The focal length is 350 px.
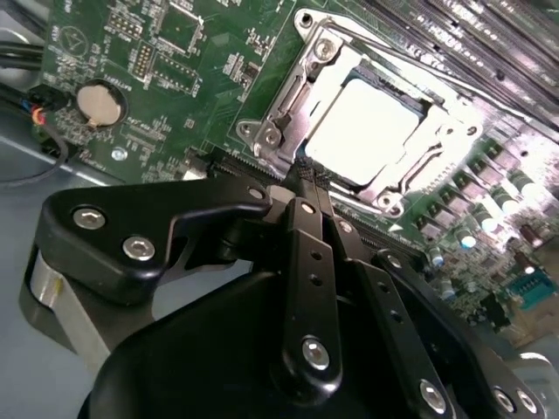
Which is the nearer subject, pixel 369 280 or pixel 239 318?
pixel 239 318

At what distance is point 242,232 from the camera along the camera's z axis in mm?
107

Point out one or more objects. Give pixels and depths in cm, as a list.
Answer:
- silver cpu cover (280, 98): 15.7 cm

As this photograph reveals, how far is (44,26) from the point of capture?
0.163 m

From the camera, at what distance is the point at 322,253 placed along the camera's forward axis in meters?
0.094

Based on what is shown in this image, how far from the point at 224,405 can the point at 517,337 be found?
0.751ft

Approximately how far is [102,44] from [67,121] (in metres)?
0.047

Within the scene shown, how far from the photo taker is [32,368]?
0.574 ft

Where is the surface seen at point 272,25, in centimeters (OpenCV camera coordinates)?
(-0.2, -7.6, 14.4)

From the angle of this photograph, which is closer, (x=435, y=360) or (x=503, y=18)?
(x=435, y=360)

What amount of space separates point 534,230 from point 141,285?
211 mm

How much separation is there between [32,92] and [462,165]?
0.207m

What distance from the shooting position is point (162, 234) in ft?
0.256

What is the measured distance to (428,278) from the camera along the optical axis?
206 mm

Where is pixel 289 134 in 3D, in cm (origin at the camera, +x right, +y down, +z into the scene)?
(0.5, -3.4, 16.4)

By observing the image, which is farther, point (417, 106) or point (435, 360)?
point (417, 106)

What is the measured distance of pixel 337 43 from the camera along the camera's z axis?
5.57 inches

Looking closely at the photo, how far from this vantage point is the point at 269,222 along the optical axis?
0.366 ft
